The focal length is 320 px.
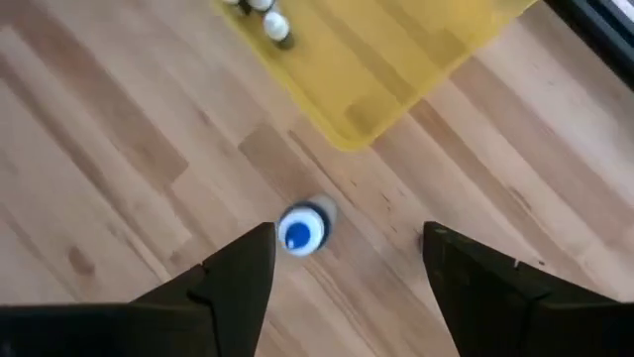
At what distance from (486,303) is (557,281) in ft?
0.05

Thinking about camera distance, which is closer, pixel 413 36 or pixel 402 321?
pixel 413 36

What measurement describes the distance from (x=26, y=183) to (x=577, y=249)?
0.53 meters

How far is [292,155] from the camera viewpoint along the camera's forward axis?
0.30 metres

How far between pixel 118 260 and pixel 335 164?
0.24 m

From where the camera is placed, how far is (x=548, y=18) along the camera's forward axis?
0.26 m

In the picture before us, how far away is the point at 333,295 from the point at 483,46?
0.858 ft

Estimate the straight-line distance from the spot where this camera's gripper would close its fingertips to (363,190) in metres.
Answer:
0.19

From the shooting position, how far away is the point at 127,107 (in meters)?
0.31

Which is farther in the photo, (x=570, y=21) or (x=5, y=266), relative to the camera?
(x=5, y=266)

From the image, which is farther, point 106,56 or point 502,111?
point 106,56

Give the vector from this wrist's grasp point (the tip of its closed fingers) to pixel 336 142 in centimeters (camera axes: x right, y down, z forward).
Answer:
(0.4, -5.2, 18.2)

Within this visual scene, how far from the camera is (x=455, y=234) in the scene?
92mm

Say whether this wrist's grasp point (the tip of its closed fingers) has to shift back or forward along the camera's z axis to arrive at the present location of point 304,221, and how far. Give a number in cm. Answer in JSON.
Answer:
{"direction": "forward", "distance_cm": 9.0}

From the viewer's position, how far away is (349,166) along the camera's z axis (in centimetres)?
29.7

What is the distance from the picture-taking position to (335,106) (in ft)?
0.94

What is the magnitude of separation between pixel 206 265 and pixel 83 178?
1.077 feet

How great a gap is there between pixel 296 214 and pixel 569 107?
246 mm

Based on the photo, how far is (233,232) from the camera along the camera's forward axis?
314mm

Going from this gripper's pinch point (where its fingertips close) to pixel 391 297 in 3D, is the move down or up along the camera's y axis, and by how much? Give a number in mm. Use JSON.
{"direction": "down", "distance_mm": 94}

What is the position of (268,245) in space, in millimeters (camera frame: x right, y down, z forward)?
(-15, 19, 93)

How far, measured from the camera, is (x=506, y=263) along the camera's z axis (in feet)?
0.24

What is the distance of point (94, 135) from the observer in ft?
1.04

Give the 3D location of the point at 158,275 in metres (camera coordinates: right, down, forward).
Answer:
(-0.164, 0.097, 0.323)

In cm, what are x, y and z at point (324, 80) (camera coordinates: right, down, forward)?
(0.4, -8.9, 28.7)
